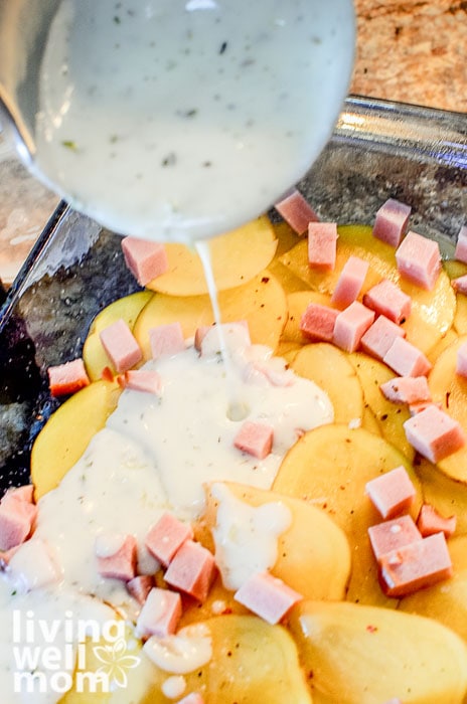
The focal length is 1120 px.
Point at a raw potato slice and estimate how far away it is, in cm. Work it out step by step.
Location: (343, 491)
Opposite edges: (323, 426), (381, 603)
Size in the image = √((381 − 323)² + (603 − 426)²) = 186 px
Real size ≈ 5.1 cm
Depth = focal length × real size ÷ size in the image = 1120 × 5.1 ÷ 186 = 30.7 cm
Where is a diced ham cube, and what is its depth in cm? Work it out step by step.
Location: (415, 566)
Opposite edges: (381, 582), (447, 550)
Size in the image = √((447 − 381)² + (582 − 550)²) = 73 px
Real size ≈ 1.8 cm
Depth = focal length × real size ÷ size in the image = 1120 × 1.8 ÷ 73 = 27.6 cm
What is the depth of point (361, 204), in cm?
35.9
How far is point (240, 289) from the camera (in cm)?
34.7
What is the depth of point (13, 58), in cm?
24.3
